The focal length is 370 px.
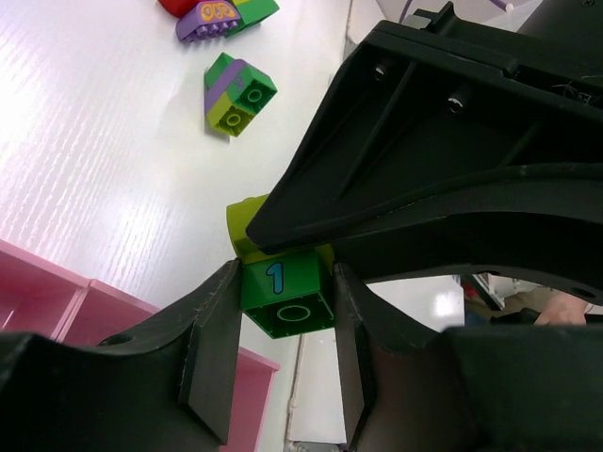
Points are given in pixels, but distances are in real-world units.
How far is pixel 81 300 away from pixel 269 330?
0.10 metres

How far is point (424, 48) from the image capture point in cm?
10.8

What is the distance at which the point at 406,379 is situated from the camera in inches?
1.91

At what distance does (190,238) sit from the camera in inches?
12.39

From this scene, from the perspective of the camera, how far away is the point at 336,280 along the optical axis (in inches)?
5.11

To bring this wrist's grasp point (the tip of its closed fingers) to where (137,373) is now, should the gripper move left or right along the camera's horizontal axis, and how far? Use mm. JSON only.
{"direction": "left", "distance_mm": 18}

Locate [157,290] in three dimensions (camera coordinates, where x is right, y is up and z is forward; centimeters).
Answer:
(-11.3, -4.9, 28.3)

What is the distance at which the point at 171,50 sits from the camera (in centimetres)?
33.2

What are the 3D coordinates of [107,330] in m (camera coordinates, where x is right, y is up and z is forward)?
(-0.131, -0.069, 0.243)

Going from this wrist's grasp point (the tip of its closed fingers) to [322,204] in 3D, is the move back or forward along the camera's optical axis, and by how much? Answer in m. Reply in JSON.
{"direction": "back", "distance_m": 0.025}

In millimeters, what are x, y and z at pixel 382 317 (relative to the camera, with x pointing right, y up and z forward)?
(19, -22, 89)

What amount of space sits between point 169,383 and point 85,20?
30.9 centimetres

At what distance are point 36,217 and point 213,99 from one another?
7.20 inches

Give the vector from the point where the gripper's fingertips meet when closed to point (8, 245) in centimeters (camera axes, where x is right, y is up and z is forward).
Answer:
(-11.8, 1.1, 0.5)

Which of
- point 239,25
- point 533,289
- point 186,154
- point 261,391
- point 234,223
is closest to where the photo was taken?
point 234,223

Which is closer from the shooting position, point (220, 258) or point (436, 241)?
point (436, 241)

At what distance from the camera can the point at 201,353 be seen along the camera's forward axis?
0.277 feet

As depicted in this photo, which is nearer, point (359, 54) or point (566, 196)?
point (566, 196)

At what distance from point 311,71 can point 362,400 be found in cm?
51.5

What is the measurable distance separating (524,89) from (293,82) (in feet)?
1.40

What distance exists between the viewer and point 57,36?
0.836 ft

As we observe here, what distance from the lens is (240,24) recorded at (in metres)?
0.38

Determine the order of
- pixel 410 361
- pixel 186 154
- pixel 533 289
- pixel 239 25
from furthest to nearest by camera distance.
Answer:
1. pixel 533 289
2. pixel 239 25
3. pixel 186 154
4. pixel 410 361

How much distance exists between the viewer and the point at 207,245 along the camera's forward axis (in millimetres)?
328

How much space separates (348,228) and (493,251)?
0.222ft

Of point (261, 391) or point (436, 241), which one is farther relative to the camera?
point (261, 391)

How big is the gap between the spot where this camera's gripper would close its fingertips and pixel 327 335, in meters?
0.32
